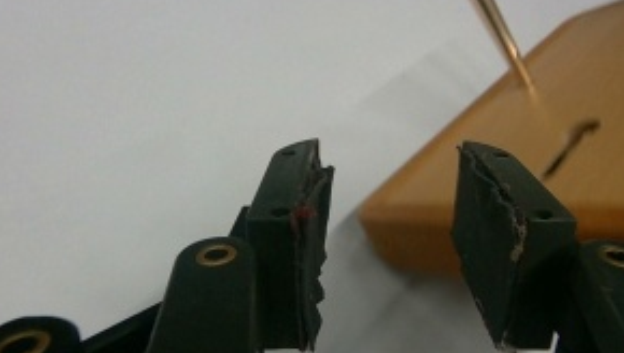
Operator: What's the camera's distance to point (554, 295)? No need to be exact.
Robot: 7 cm
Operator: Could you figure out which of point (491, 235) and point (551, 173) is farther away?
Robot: point (551, 173)
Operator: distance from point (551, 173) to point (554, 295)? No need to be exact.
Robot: 4 cm
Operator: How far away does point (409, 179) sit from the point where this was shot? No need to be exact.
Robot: 15 cm
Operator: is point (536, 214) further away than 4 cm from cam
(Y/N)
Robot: Y
